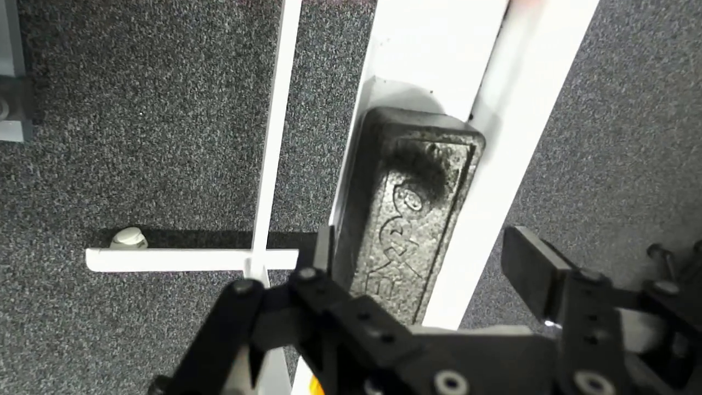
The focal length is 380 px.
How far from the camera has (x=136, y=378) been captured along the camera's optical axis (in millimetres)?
1173

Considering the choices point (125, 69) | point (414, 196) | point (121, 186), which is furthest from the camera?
point (121, 186)

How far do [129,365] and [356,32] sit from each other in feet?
3.816

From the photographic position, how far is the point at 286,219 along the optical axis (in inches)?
42.74

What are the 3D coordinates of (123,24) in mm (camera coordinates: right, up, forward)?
(-454, 352, 768)

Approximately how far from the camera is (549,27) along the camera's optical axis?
0.552ft

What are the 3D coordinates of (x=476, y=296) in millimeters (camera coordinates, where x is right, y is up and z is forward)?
(526, -400, 1510)

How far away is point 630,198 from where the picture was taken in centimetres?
153.8

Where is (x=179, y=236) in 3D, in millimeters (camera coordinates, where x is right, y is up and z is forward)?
(-447, -107, 1009)

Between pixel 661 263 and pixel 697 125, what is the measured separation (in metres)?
0.688

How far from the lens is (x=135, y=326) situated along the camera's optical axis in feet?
3.573

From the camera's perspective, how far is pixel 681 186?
1.605m

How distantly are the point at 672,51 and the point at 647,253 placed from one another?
0.959 m

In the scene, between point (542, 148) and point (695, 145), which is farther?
point (695, 145)

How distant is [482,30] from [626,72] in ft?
4.609

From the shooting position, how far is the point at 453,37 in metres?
0.173

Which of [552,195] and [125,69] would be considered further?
[552,195]

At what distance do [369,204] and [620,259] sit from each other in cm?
199.5

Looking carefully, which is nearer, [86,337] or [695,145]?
[86,337]

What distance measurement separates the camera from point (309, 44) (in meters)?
0.897

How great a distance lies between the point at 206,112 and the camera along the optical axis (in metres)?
0.891

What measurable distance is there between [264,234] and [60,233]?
1.622 feet

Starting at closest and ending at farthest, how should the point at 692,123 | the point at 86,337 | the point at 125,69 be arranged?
1. the point at 125,69
2. the point at 86,337
3. the point at 692,123
